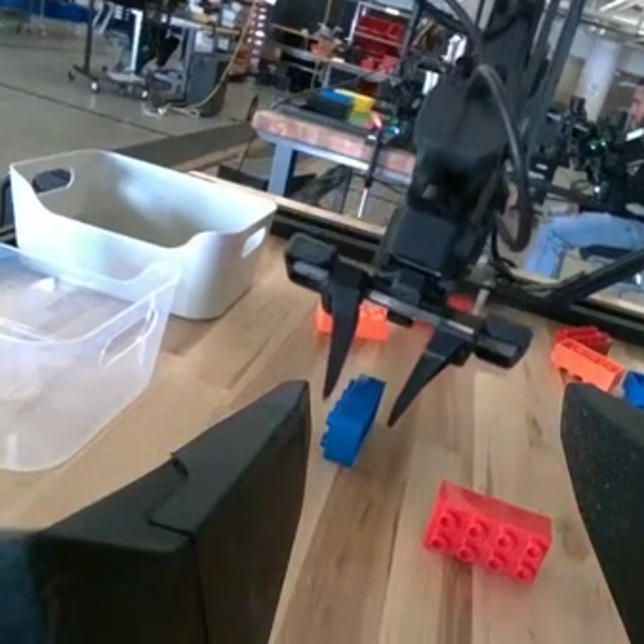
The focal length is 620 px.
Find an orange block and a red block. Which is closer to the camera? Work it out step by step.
Orange block: at (574, 357), depth ≈ 59.8 cm
Red block: at (490, 532), depth ≈ 32.4 cm
Compare the depths: 32.4 < 59.8
Answer: red block
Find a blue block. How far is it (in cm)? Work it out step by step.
Location: (351, 418)
Opposite edges: (331, 460), (370, 377)
Size in the image = √((370 − 331)² + (460 − 377)²) = 92 px
True size ≈ 5.9 cm
Depth = focal length × true size / size in the image = 620 × 5.9 / 92 = 39.8 cm
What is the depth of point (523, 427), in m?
0.482
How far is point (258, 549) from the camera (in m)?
0.074
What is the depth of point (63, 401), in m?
0.299
